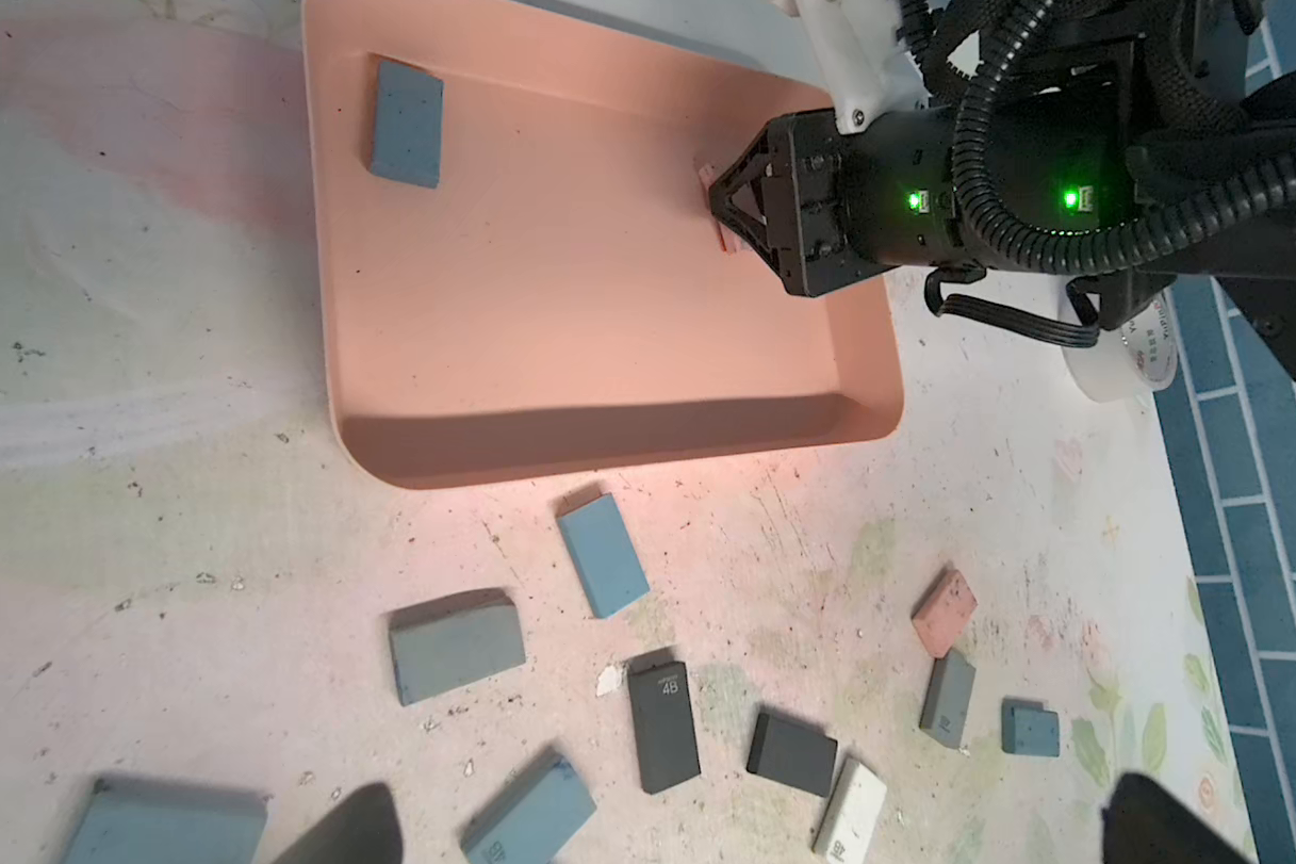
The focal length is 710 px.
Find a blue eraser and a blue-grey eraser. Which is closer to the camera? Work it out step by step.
Blue eraser: at (594, 530), depth ≈ 30.5 cm
Blue-grey eraser: at (544, 804), depth ≈ 27.1 cm
Comparison: 27.1 < 30.5
Answer: blue-grey eraser
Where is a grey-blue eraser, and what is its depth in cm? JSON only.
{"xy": [161, 849], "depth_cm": 21.0}
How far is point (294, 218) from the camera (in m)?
0.27
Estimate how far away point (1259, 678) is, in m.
0.64
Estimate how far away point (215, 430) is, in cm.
24.2
